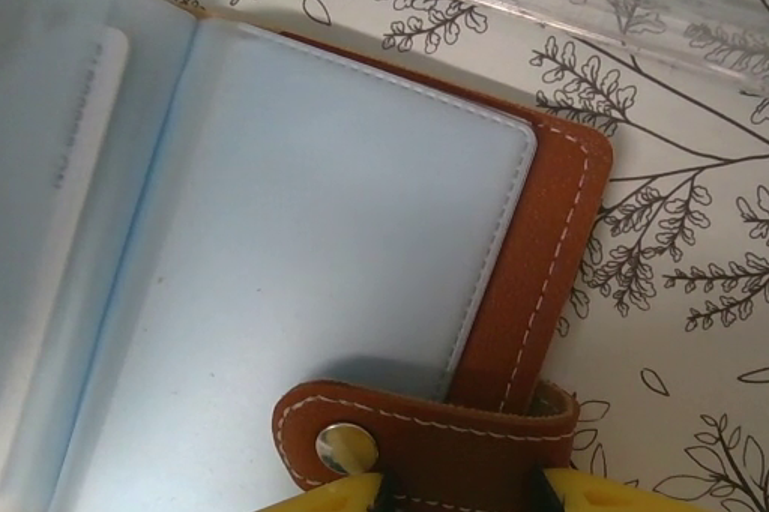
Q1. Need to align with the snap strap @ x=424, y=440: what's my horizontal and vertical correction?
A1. Left by 0.6 centimeters / up by 1.3 centimeters.

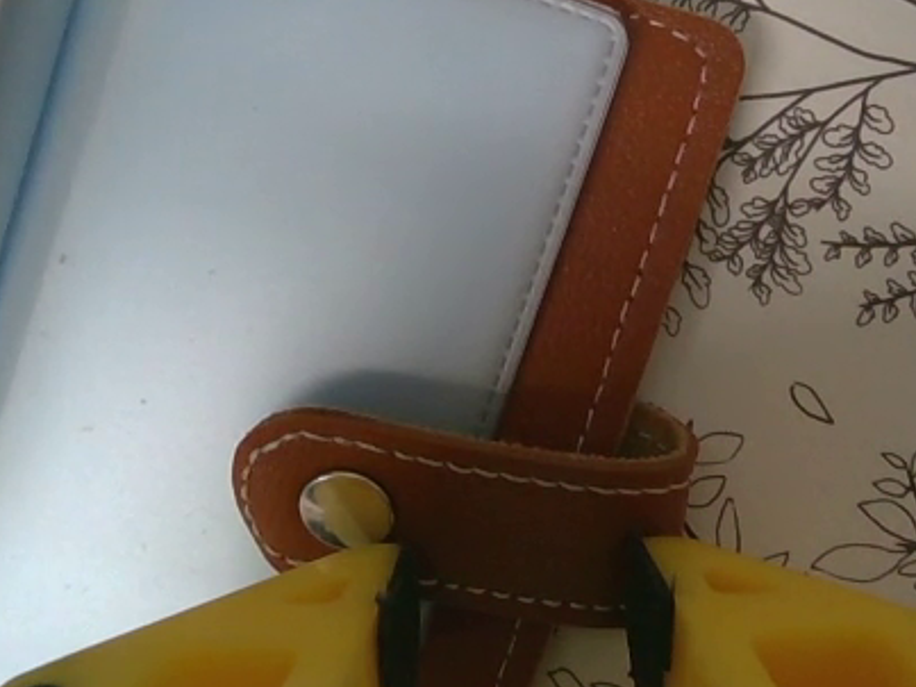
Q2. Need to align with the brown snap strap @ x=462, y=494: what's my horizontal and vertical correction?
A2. Left by 0.6 centimeters / up by 1.3 centimeters.

